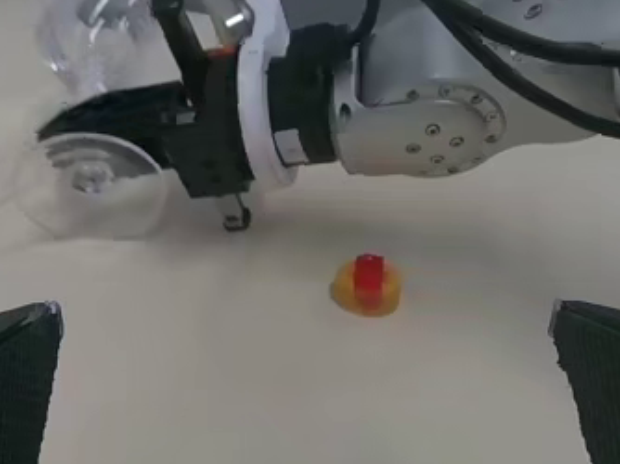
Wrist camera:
**Question:** please estimate depth for the spot at pixel column 257, row 151
I need it in mm.
**Answer:** 297

**Question:** Give me the depth of the spot at pixel column 379, row 52. I need it in mm.
**Answer:** 287

**Question:** how much farther is the spot at pixel column 184, row 286 compared to the spot at pixel column 45, row 383
I need it in mm.
**Answer:** 227

**Question:** Depth estimate for the spot at pixel column 297, row 110, please. I need it in mm.
**Answer:** 292

**Question:** Is the spot at pixel column 426, row 58 less than 600 mm away from where the picture was taken? True or false?
**Answer:** true

**Question:** What's the camera depth reading for the spot at pixel column 362, row 370? I need it in mm.
**Answer:** 286

**Question:** Distance of the spot at pixel column 257, row 151 relative to the spot at pixel column 45, row 383? I need it in mm.
**Answer:** 211

